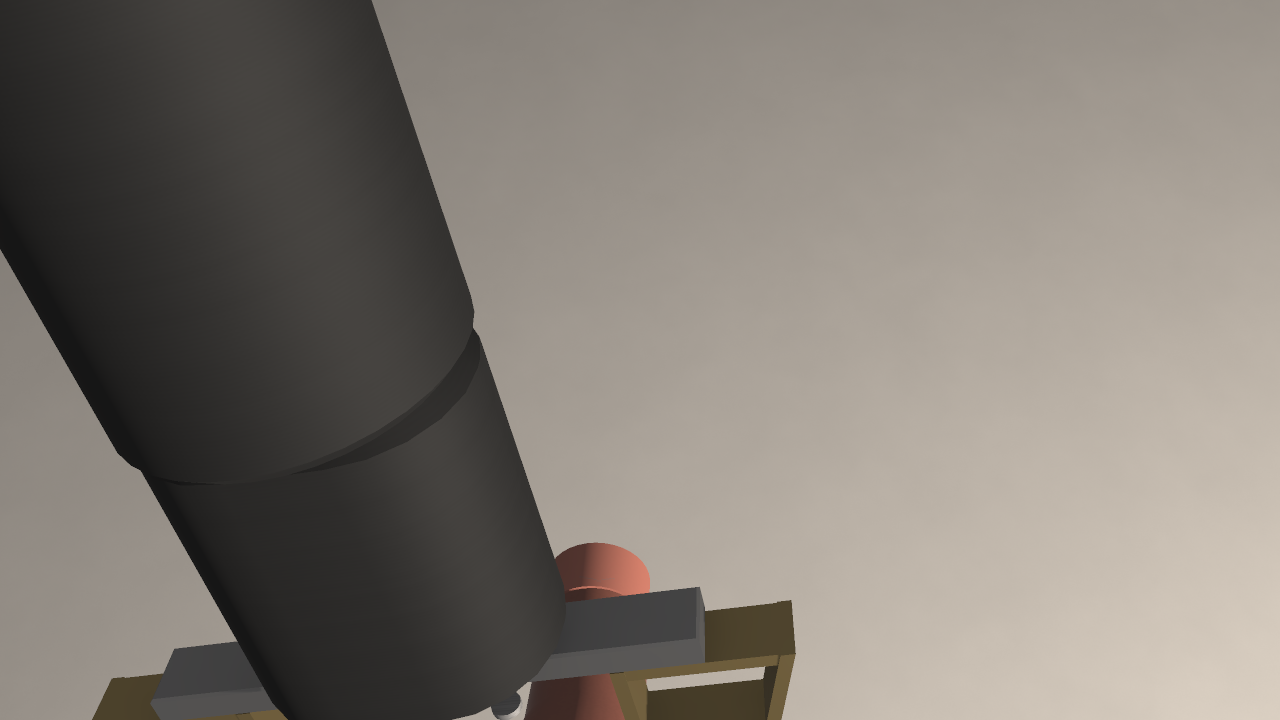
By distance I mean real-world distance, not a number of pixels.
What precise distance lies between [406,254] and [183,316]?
2.8 centimetres

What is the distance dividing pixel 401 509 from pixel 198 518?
1.13 inches

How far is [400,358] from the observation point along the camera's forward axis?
0.163m

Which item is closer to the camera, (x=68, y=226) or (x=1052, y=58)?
(x=68, y=226)

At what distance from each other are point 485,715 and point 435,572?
1.715 ft

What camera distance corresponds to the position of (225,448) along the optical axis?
6.23 inches

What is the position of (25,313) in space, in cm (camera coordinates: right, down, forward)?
(-39.4, -3.0, 81.3)

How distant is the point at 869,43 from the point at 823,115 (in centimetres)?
8.2

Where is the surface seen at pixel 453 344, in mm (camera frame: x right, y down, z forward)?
(-25, -2, 172)

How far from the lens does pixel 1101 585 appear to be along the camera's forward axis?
28.27 inches

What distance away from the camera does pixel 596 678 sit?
12.62 inches

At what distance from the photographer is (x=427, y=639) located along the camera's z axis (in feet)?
0.619

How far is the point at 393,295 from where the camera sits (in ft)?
0.524

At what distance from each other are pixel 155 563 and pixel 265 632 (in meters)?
0.582

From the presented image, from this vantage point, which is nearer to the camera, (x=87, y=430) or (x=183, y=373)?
(x=183, y=373)

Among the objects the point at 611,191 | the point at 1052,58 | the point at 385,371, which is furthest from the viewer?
the point at 1052,58

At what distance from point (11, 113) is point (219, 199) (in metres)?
0.022

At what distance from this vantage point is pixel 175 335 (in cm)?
14.8

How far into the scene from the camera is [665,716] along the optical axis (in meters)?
0.225

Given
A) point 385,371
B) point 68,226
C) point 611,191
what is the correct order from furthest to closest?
point 611,191, point 385,371, point 68,226

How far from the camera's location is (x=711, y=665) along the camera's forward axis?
0.210m

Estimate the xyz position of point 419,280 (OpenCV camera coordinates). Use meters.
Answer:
(-0.028, -0.010, 0.164)

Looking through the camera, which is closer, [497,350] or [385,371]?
[385,371]
